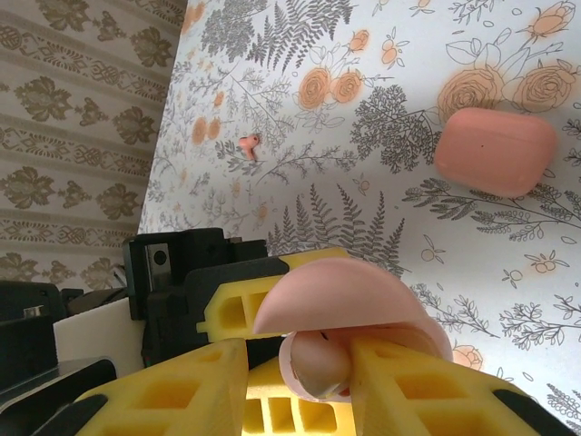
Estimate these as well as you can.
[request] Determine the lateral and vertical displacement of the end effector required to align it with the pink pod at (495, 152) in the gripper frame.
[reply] 10.9 cm to the right and 2.3 cm up
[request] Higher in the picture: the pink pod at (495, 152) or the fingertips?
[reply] the pink pod at (495, 152)
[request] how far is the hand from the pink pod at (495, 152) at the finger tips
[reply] 16.3 cm
